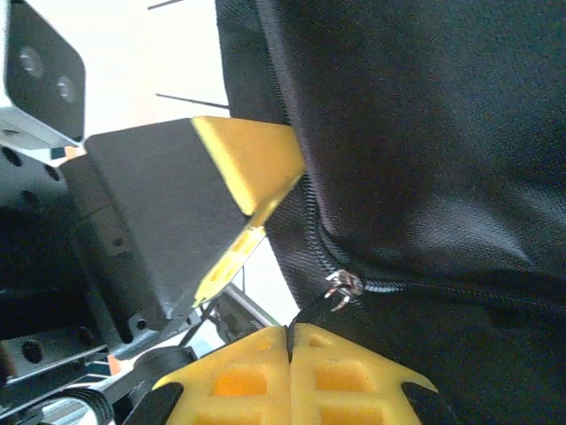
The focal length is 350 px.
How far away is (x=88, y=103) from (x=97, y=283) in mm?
439

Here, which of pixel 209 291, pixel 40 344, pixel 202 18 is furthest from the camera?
pixel 202 18

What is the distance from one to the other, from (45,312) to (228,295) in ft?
1.101

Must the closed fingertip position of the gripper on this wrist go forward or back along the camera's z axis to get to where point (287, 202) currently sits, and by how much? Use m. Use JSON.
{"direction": "forward", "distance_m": 0.029}

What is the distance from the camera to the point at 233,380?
0.071 metres

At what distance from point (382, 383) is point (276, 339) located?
0.027 m

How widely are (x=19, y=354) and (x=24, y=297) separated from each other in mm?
14

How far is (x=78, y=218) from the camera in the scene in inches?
4.26

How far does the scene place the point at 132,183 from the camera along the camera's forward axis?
0.098 metres

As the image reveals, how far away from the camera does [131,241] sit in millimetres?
97

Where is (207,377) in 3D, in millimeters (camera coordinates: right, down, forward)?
(-14, 30, 66)

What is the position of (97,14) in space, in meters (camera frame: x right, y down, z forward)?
(-0.230, -0.251, 0.430)

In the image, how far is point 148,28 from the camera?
437 mm

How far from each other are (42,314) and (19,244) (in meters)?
0.019

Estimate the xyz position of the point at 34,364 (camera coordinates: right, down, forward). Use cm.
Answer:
(-5.6, 3.3, 7.7)

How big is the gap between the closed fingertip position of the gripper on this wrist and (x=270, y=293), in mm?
262

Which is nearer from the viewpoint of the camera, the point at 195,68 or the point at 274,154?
the point at 274,154

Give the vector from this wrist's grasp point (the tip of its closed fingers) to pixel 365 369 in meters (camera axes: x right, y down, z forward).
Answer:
(0.014, -0.004, -0.025)

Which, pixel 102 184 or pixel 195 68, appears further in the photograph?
pixel 195 68

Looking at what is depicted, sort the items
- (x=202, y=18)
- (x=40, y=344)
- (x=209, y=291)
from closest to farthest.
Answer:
1. (x=40, y=344)
2. (x=209, y=291)
3. (x=202, y=18)

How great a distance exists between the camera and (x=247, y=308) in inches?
15.50

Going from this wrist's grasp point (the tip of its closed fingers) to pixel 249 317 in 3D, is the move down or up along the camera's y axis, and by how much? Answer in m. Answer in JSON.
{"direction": "down", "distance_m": 0.077}

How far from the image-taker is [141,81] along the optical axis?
474 mm

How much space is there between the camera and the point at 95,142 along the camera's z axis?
3.93 inches

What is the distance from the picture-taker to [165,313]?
0.315ft

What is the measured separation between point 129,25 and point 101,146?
443 mm

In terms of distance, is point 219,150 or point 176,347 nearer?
point 219,150
